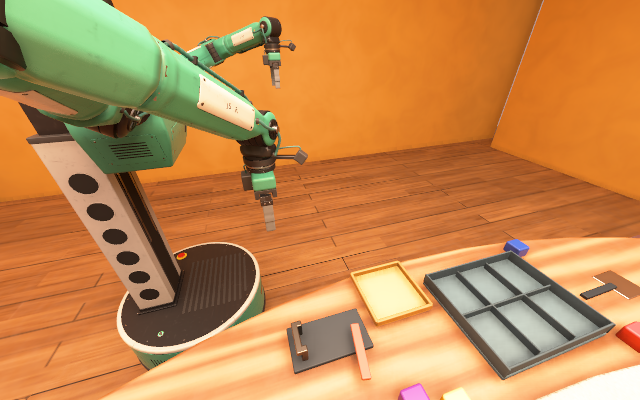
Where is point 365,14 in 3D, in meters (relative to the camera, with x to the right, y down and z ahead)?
(0.448, -1.827, 2.355)

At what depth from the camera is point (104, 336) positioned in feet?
3.785

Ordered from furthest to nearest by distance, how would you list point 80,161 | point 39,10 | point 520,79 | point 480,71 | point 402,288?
point 480,71
point 520,79
point 80,161
point 402,288
point 39,10

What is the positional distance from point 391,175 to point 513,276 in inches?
86.02

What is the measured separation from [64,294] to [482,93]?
4522 millimetres

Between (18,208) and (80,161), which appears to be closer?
(80,161)

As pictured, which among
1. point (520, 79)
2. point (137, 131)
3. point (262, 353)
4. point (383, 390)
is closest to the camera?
point (383, 390)

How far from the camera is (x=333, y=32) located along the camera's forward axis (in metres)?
2.353

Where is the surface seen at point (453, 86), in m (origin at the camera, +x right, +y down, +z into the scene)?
(1.690, -1.437, 3.027)

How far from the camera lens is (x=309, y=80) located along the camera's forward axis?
2.507m

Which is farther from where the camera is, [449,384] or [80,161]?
[80,161]

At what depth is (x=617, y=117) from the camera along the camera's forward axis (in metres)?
2.136

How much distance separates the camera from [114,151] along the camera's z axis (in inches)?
24.14

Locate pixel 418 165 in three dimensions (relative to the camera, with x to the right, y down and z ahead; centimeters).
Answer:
(116.2, -40.7, 282.1)

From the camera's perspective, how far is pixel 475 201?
212.8 centimetres

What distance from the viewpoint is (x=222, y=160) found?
2659 millimetres

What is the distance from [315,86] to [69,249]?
8.126ft

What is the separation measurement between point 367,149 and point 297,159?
2.749 m

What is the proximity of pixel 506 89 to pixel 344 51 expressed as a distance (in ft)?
8.034

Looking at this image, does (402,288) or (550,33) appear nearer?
(402,288)

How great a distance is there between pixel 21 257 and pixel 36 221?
1.722 feet

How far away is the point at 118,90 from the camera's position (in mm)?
214

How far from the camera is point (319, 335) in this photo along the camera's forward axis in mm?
396
